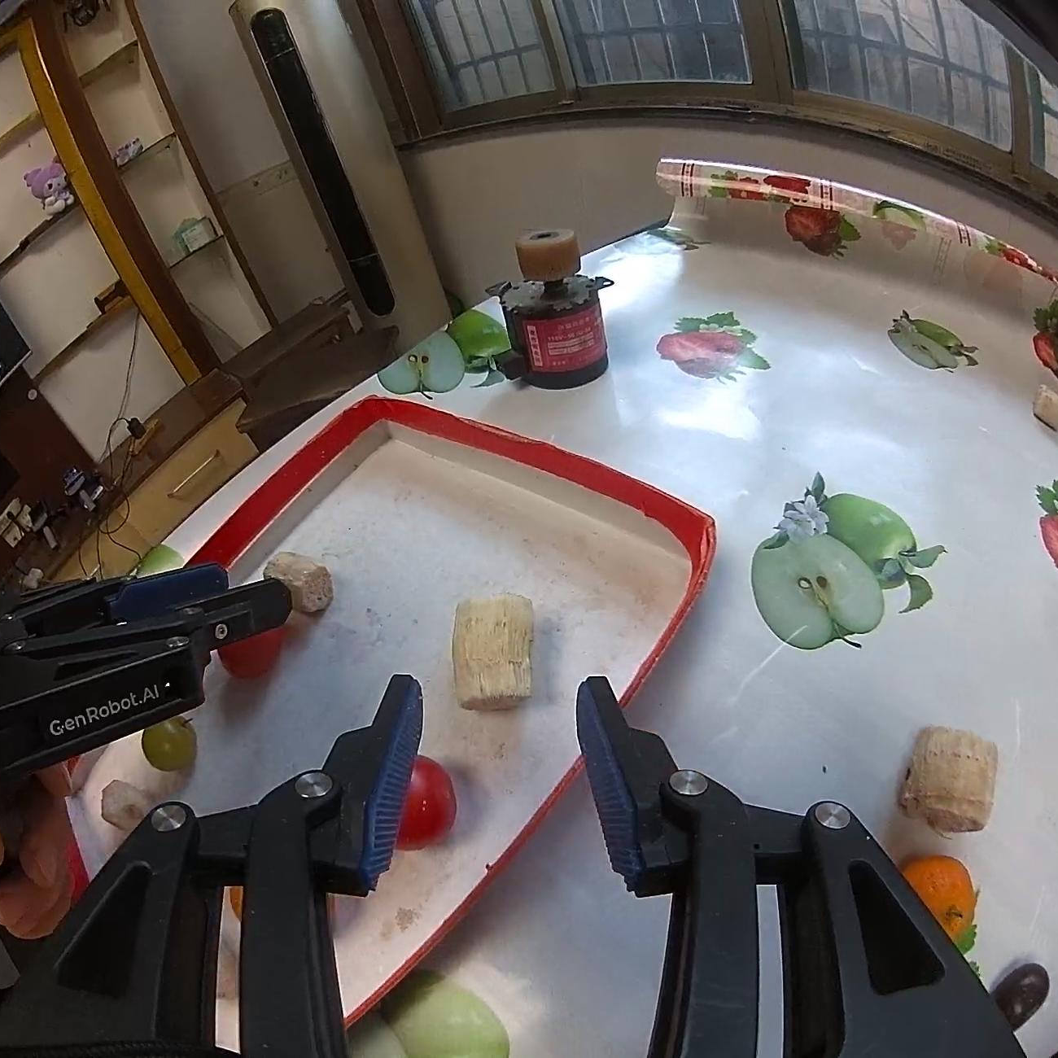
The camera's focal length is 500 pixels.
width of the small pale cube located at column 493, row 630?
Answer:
Width-wise, the small pale cube located at column 493, row 630 comes in at 0.026 meters.
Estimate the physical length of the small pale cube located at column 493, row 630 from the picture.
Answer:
The estimate for the length of the small pale cube located at column 493, row 630 is 0.037 meters.
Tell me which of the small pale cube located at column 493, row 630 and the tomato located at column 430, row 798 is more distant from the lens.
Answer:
Ranking the small pale cube located at column 493, row 630 and the tomato located at column 430, row 798 by depth, the farther comes out as the small pale cube.
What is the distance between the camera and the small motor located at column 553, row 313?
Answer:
Measured from the camera, the small motor located at column 553, row 313 is 0.246 meters away.
